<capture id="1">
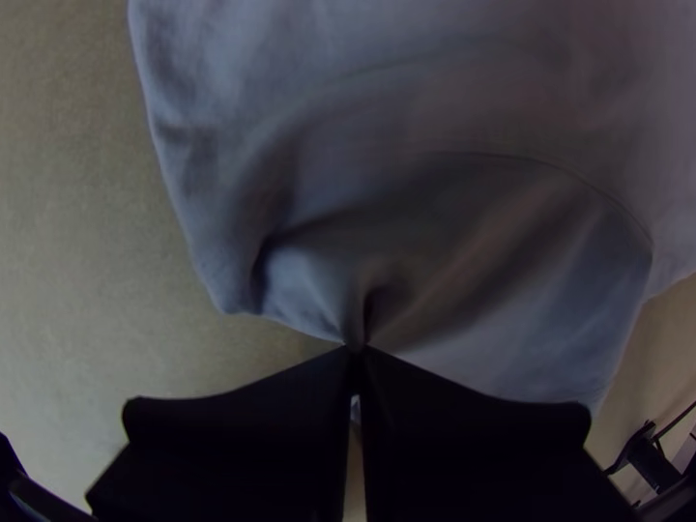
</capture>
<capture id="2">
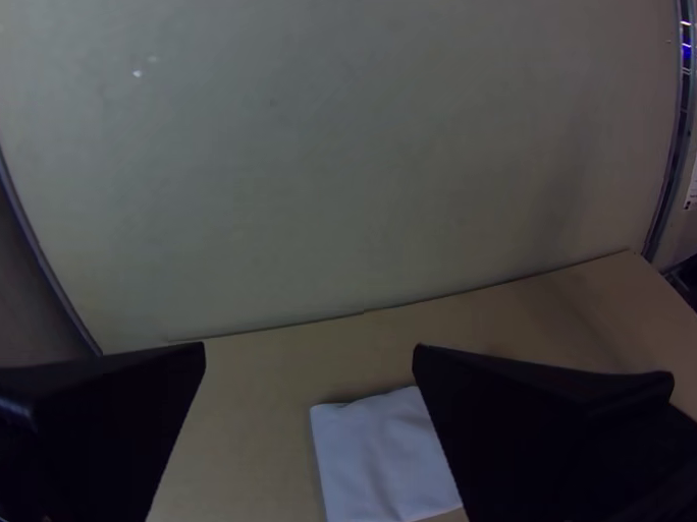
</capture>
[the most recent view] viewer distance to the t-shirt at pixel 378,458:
41.8 centimeters
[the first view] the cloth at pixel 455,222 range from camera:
10.9 centimeters
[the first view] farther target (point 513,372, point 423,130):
point 513,372
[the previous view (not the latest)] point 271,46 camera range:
8.7 centimeters
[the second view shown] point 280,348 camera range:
60.4 centimeters
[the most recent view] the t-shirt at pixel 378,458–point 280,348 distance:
27.0 centimeters
